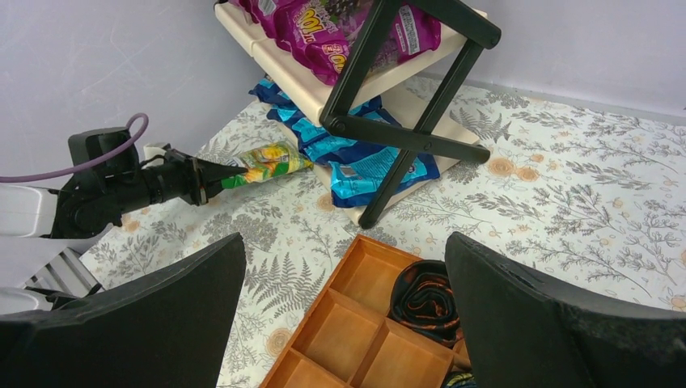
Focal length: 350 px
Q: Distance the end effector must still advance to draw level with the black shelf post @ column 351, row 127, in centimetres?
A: ~22.5 cm
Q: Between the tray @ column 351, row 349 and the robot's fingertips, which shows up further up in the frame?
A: the robot's fingertips
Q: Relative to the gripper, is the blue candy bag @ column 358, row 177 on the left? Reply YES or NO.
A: NO
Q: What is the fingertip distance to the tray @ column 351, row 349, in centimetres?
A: ~33.6 cm
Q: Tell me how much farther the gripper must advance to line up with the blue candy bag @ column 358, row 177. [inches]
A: ~10.9 in
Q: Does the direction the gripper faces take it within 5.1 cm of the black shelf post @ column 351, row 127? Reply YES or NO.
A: NO
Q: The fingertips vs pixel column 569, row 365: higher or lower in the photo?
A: higher
